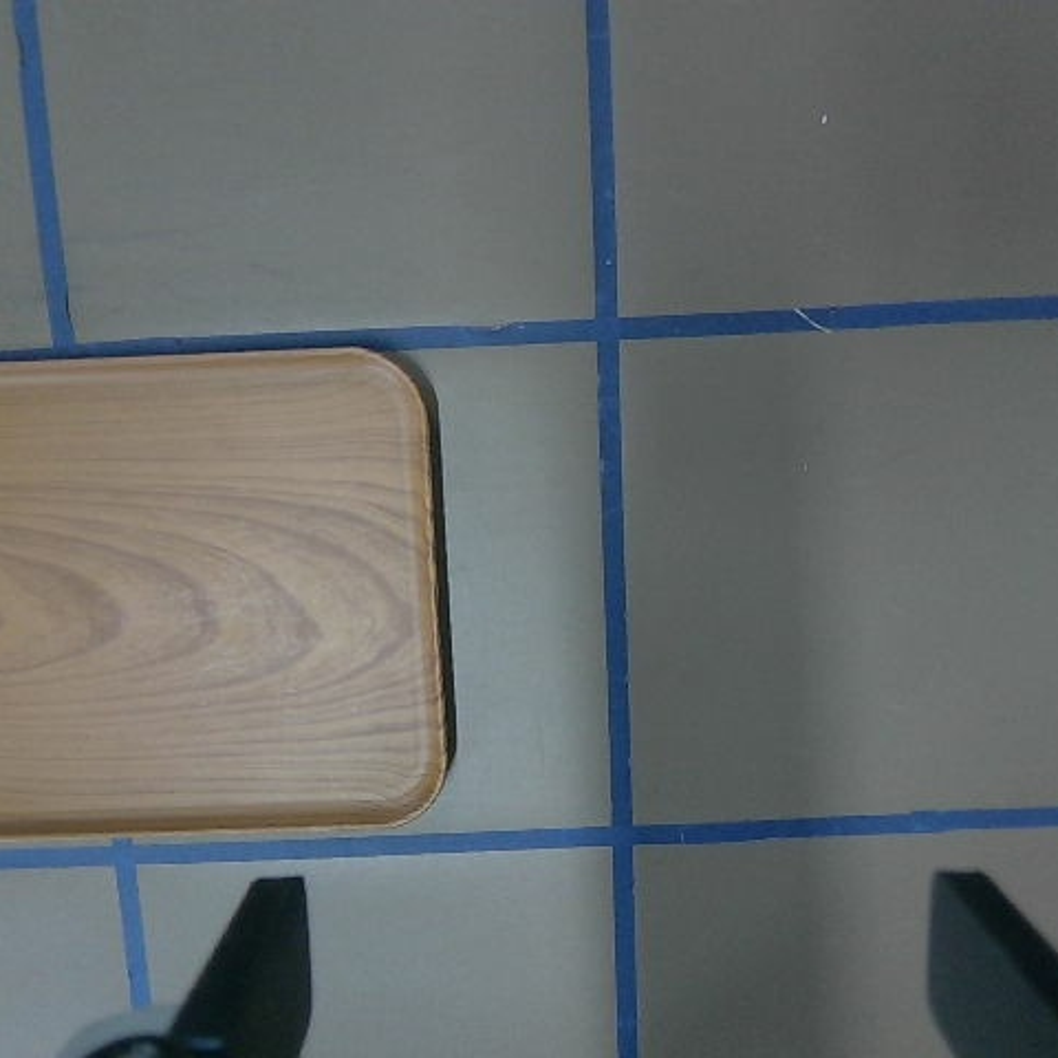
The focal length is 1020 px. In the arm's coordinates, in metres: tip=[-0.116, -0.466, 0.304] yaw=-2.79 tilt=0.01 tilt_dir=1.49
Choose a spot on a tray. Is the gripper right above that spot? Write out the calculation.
Tray: at (133, 589)
Spot straight below the gripper: (566, 576)
Gap right in the image ≈ -0.201 m
Gap up in the image ≈ -0.002 m
Image right, in the arm's axes = (cos(yaw), sin(yaw)) = (cos(-2.79), sin(-2.79)) = (-0.939, -0.344)
Image up, in the arm's axes = (-sin(yaw), cos(yaw)) = (0.344, -0.939)
Move = gap right × image right + gap up × image up = -0.201 × (-0.939, -0.344) + (-0.002) × (0.344, -0.939) = (0.188, 0.071) m
Target = tip + move = (-0.116, -0.466) + (0.188, 0.071) = (0.072, -0.395) m
Length of the move = √(0.188² + 0.071²) = 0.201 m
Lined up (within 0.02 m)? 0.201 ≥ 0.02, so no
